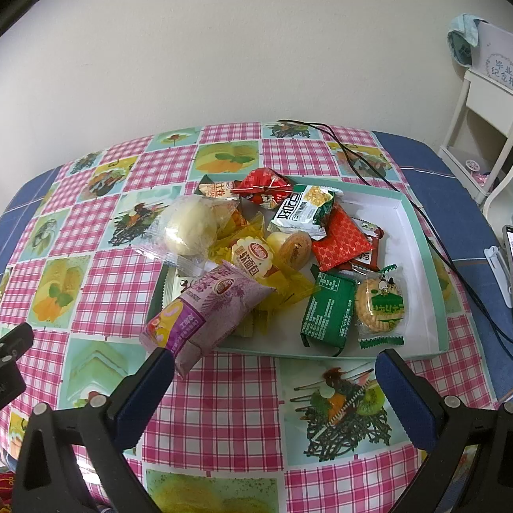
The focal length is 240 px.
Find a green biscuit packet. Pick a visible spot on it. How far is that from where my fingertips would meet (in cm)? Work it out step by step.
Where the fingertips would meet: at (274, 344), depth: about 12.9 cm
Green biscuit packet: at (326, 323), depth: about 20.2 cm
Ahead = object depth - fingertip depth = 20.2 - 12.9 = 7.3 cm
Right of the fingertips: about 4.5 cm
Down from the fingertips: about 0.2 cm
Distance = sqrt(ahead^2 + right^2 + down^2) = sqrt(7.3^2 + 4.5^2 + 0.2^2) = 8.6 cm
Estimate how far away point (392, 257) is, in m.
0.271
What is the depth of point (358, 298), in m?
0.213
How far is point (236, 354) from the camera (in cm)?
21.5
